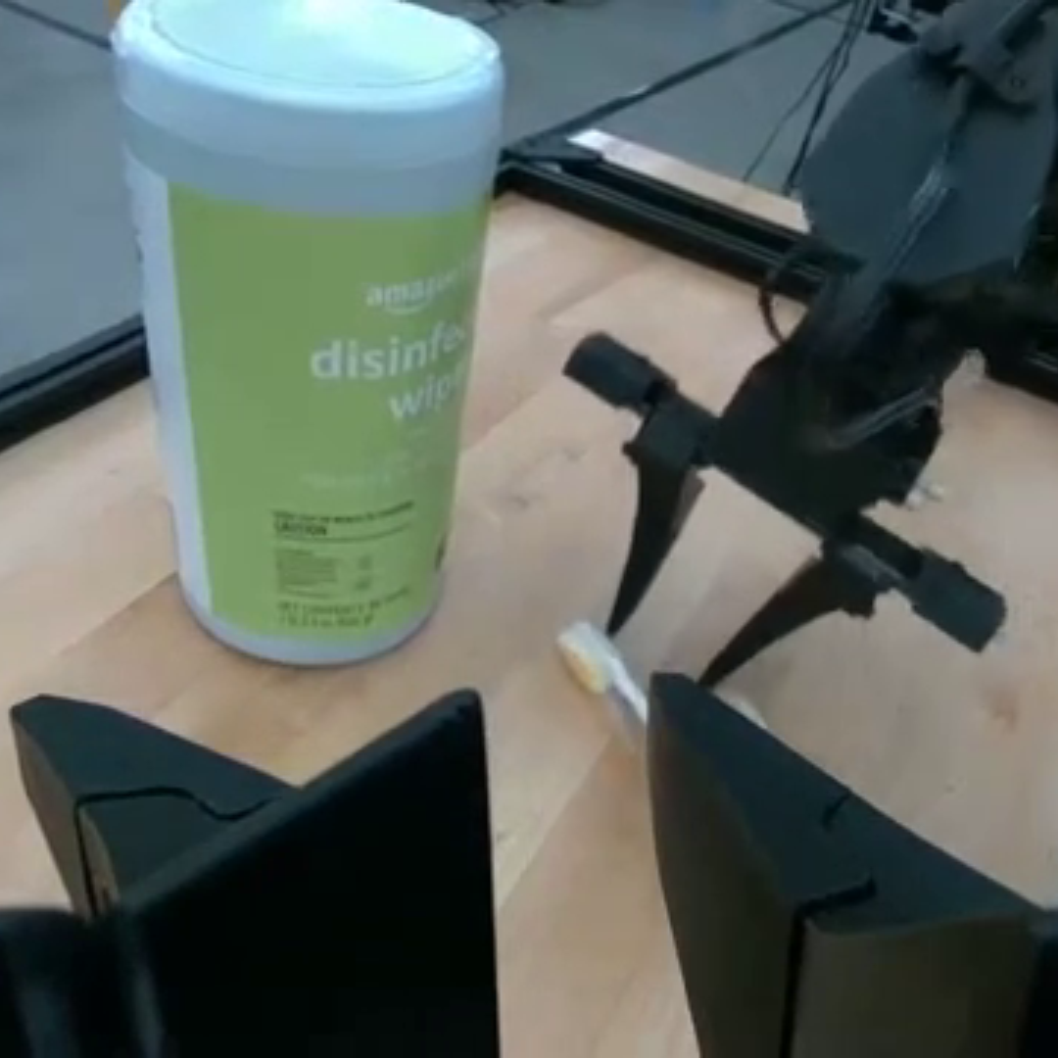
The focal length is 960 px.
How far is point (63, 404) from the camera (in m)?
0.459
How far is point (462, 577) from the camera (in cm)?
42.4
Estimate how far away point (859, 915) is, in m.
0.062
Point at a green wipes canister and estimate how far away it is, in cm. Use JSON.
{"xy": [312, 104], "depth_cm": 22.9}
